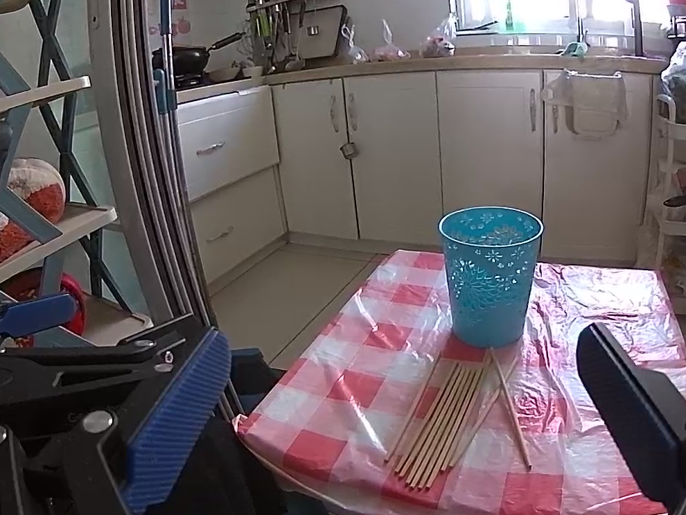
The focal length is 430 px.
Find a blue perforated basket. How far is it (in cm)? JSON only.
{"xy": [475, 259], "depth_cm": 48.9}
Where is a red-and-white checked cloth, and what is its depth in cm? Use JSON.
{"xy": [325, 428], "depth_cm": 41.5}
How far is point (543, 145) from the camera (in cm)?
137.2
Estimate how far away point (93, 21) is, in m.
0.442
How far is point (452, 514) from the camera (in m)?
0.306
